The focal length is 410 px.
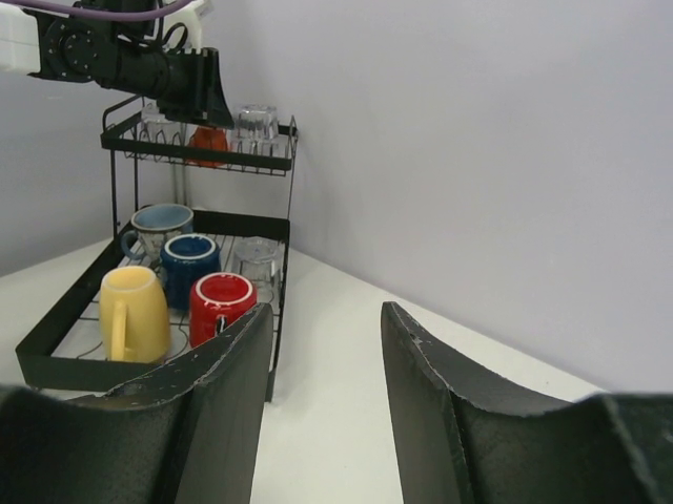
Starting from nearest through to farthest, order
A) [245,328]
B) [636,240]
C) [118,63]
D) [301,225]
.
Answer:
1. [245,328]
2. [118,63]
3. [636,240]
4. [301,225]

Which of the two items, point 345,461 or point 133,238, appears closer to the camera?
point 345,461

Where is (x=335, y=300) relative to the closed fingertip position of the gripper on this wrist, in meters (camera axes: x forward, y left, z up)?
(0.569, -0.003, -0.059)

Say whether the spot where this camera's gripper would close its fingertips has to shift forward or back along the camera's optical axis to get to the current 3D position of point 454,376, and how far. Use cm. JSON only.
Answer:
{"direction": "back", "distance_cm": 6.6}

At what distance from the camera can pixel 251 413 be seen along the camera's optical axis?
10.8cm

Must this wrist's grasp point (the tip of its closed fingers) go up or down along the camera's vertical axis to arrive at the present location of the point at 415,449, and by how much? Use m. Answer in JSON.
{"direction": "down", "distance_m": 0.023}

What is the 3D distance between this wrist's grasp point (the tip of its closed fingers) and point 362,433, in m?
0.397

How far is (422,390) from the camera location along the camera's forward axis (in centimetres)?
8.5

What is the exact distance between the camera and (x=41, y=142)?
68.3 cm

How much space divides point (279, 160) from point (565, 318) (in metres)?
0.484

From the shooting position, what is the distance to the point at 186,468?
6.2 cm

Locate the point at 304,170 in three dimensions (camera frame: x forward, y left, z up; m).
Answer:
(0.776, 0.060, 0.160)

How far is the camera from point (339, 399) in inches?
21.06

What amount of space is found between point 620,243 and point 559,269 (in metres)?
0.083

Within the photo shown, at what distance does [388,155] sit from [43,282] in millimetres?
592

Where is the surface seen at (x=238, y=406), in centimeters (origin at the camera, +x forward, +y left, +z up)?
(9.3, 2.2, -3.4)

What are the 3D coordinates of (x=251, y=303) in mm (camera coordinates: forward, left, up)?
(519, 107, -61)

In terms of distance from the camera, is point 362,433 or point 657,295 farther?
point 657,295

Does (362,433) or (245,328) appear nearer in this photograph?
(245,328)

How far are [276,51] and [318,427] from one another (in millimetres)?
614

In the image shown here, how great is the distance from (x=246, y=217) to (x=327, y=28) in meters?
0.368

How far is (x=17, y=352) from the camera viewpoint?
43.6 centimetres

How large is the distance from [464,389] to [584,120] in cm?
56.1

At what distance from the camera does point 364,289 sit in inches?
29.99

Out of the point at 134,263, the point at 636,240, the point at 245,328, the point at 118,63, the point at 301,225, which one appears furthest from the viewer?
the point at 301,225

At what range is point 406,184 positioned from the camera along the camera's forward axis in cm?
67.5

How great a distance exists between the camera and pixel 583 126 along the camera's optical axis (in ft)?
1.699
